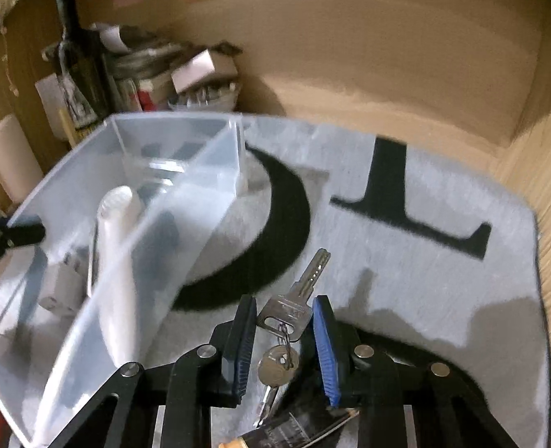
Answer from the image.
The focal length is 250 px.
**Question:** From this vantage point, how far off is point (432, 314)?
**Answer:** 15.1cm

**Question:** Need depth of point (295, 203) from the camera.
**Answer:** 22.7cm

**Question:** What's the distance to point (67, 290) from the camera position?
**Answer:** 13.7cm

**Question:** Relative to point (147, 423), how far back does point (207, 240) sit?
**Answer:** 15.0cm

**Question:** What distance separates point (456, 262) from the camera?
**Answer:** 17.9cm

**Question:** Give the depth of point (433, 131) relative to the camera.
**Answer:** 30.2cm

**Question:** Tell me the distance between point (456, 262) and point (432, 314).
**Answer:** 6.1cm

